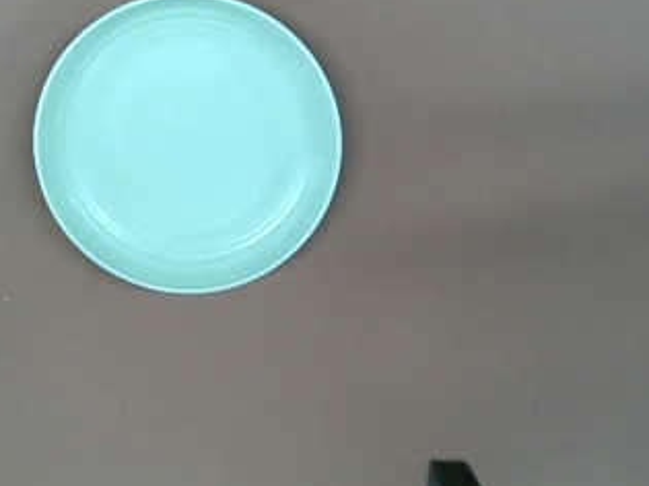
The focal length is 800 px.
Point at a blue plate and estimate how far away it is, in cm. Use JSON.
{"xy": [186, 134], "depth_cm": 53.4}
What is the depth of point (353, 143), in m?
0.543
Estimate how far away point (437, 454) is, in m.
0.601
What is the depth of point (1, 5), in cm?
51.4
